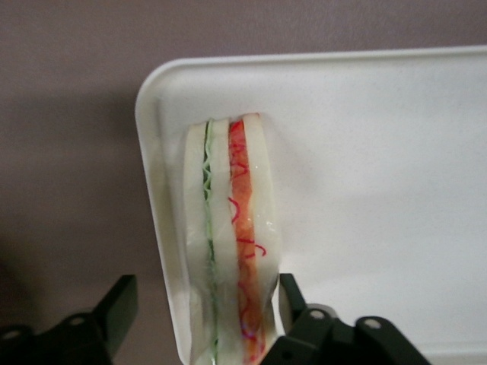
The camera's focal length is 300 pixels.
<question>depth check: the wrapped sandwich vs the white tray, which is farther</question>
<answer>white tray</answer>
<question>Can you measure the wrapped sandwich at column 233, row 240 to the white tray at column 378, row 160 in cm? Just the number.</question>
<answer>12.3</answer>
